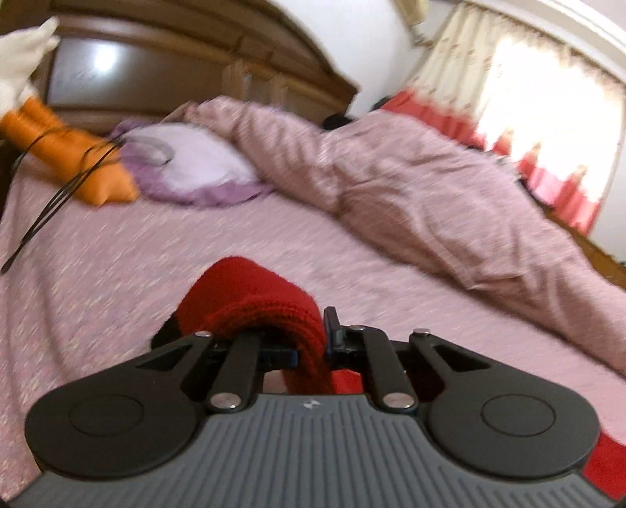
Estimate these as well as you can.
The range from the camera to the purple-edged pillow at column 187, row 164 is 0.55 m.
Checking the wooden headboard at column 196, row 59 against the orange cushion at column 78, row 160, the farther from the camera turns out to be the wooden headboard.
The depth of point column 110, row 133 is 0.58 m.
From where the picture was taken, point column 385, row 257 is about 0.58 m away.
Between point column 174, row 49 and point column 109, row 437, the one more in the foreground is point column 109, row 437.
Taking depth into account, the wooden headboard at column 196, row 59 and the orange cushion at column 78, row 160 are 0.69 m apart.
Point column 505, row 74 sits 1.88 m from the camera.
